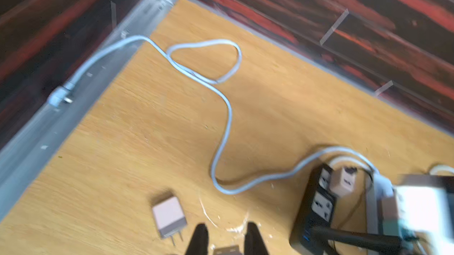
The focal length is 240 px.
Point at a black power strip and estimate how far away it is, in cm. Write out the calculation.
Position in the image: (317, 207)
Edges: (299, 206), (332, 215)
Apparent size = √((332 - 299)² + (215 - 206)²) = 34 px
Physical size ≈ 5.9 cm
Distance from the camera = focal length · physical size / apparent size = 240 · 5.9 / 34 = 41.6 cm
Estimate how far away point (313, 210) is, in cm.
41.7
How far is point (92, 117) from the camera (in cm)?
42.3
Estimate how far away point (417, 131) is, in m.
0.650
